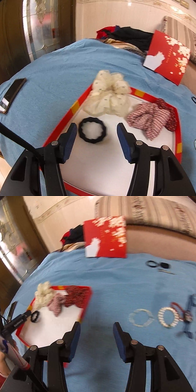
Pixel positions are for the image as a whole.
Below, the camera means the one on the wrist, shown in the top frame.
depth at the dark red dotted scrunchie at pixel (172, 123): 17.8 centimeters
measured distance pixel (118, 83) to the red card at pixel (168, 56): 39.3 centimeters
camera-to-pixel (158, 88) distance: 29.7 centimeters
the red-rimmed white tray at pixel (67, 116) depth: 17.4 centimeters
the plaid scrunchie at pixel (149, 119) observed depth: 16.7 centimeters
the cream scrunchie at pixel (108, 98) ↔ pixel (151, 166) distance: 17.7 centimeters
pixel (163, 55) camera distance: 35.9 centimeters
range to the red card at pixel (168, 56): 34.5 centimeters
